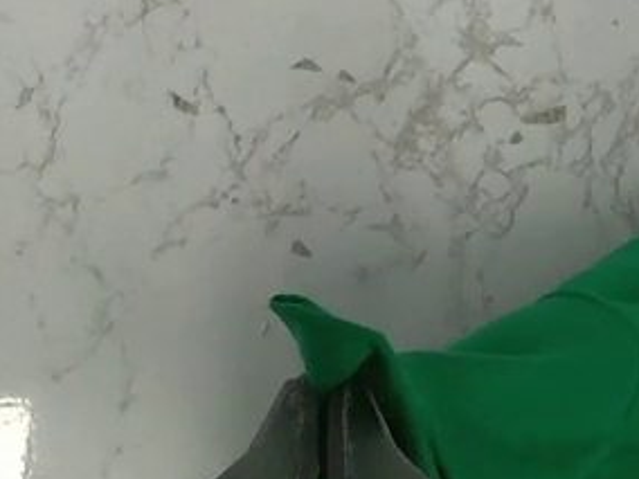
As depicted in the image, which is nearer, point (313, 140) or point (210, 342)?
point (210, 342)

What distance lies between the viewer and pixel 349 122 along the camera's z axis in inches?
17.06

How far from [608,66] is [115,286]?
28.0 centimetres

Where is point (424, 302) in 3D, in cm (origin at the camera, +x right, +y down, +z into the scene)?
(5.0, 3.1, 42.1)

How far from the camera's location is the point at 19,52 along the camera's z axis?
0.408 m

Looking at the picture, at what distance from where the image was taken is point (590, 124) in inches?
18.15

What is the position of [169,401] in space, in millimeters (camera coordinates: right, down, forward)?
(-66, 72, 388)

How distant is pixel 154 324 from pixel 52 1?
15.8 cm

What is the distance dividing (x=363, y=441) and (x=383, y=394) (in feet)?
0.105

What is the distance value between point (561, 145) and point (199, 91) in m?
0.185

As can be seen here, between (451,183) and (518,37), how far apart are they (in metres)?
0.090

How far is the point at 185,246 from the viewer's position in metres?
0.404

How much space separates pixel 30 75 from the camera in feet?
1.334

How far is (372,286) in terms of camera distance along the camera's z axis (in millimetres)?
418

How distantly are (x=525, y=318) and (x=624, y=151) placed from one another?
0.152 m

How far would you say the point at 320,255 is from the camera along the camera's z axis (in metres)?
0.416

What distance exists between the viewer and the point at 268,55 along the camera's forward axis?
43.3 centimetres

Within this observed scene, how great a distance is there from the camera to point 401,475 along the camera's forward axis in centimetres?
9.7

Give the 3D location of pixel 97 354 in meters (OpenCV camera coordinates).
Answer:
(-0.097, 0.051, 0.386)

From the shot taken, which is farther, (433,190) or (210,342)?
(433,190)

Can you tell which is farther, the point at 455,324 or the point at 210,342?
the point at 455,324
